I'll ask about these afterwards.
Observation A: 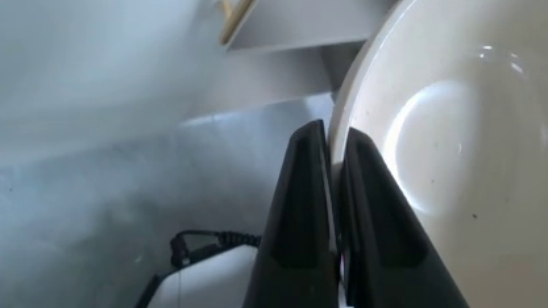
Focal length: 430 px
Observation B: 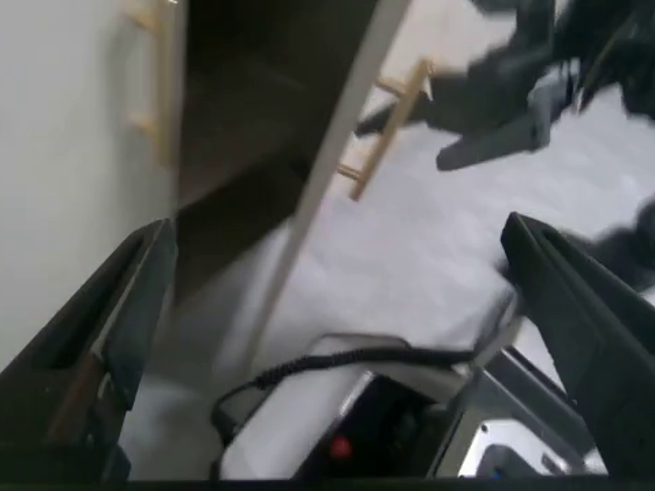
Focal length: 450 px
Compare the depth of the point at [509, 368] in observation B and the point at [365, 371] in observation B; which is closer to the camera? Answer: the point at [509, 368] in observation B
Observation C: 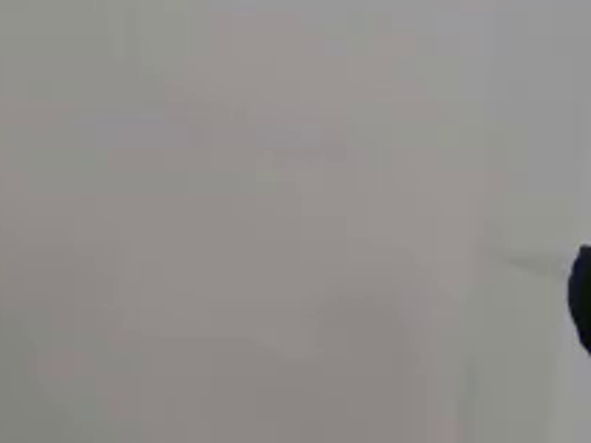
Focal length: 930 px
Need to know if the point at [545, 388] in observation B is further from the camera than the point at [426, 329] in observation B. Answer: no
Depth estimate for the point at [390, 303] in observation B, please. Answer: 107.2 cm
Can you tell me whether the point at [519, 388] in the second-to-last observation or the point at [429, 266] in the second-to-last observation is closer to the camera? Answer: the point at [519, 388] in the second-to-last observation
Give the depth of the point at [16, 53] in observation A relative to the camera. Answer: 36.0 cm
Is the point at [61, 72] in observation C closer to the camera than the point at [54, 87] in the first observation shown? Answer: no
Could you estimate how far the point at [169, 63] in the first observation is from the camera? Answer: 48.4 cm
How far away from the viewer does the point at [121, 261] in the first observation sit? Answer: 84.0 cm
